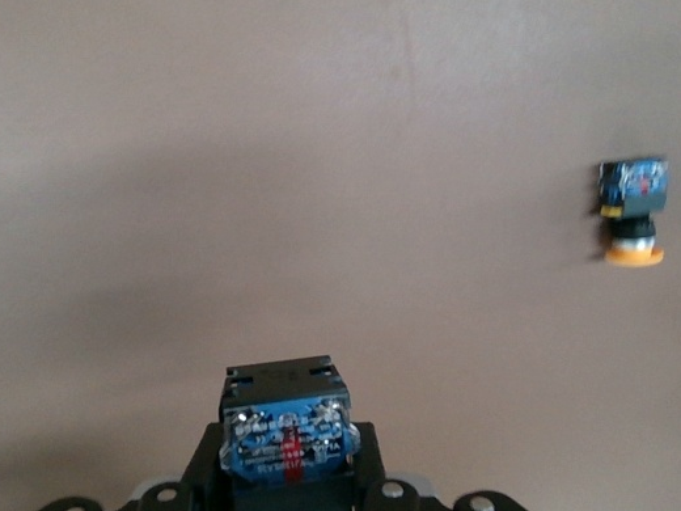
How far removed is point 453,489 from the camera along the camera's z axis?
1.503 ft

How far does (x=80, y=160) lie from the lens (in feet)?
1.15

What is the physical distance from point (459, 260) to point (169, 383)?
9.88 inches

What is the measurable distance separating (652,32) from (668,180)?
0.11 m

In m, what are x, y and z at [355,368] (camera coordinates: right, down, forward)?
(0.012, 0.093, 0.415)

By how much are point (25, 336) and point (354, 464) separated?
0.35 metres

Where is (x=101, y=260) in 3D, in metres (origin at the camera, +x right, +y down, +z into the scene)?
(-0.178, 0.003, 0.371)

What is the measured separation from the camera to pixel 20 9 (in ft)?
1.05

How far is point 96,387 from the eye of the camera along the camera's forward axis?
39.7 cm

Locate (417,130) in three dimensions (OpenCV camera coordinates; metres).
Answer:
(0.055, -0.090, 0.368)

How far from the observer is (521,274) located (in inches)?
16.02

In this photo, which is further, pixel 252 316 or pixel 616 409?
pixel 616 409

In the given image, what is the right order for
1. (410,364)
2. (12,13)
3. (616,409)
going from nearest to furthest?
(12,13) → (410,364) → (616,409)

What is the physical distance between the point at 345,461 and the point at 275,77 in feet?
0.93

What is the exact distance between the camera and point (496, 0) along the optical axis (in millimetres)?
349

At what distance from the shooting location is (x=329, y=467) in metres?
0.13

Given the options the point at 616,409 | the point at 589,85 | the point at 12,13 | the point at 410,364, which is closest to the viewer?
the point at 12,13

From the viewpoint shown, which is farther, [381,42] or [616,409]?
[616,409]

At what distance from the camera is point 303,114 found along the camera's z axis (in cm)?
35.7

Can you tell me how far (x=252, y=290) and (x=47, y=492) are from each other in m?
0.25

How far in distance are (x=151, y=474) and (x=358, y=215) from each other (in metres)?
0.28

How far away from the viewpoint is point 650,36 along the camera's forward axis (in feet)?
1.20

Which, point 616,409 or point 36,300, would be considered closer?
point 36,300
